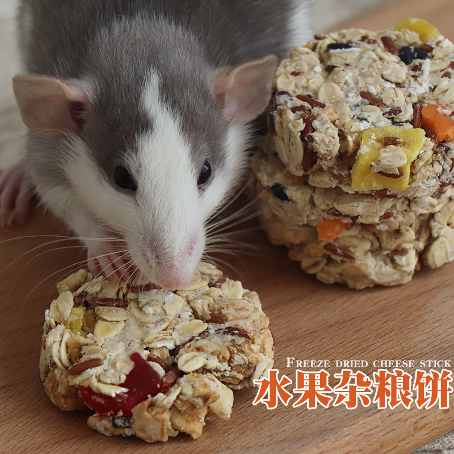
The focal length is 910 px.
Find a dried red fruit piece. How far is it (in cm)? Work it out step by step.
Location: (134, 394)
Opposite edges: (90, 407), (158, 375)
Size in the image = √((158 − 90)² + (407 − 375)²) = 75 px
Actual size ≈ 1.5 cm
Distance = focal length × actual size / size in the image = 910 × 1.5 / 75 = 18.2 cm
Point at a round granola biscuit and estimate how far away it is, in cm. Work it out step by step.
Location: (154, 352)
Opposite edges: (40, 361), (273, 344)
Size in the image = √((273 − 40)² + (361 − 344)²) = 234 px
Actual size ≈ 5.0 cm
Distance = focal length × actual size / size in the image = 910 × 5.0 / 234 = 19.4 cm
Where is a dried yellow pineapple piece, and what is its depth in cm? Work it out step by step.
Location: (386, 158)
Opposite edges: (353, 190), (416, 128)
Size in the image = √((416 − 353)² + (190 − 128)²) = 88 px
Actual size ≈ 1.9 cm
Distance = focal length × actual size / size in the image = 910 × 1.9 / 88 = 19.6 cm
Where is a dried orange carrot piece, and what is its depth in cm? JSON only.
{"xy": [331, 228], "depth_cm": 21.5}
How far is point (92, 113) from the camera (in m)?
0.21
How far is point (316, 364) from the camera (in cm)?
20.7
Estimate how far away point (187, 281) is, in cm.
20.6
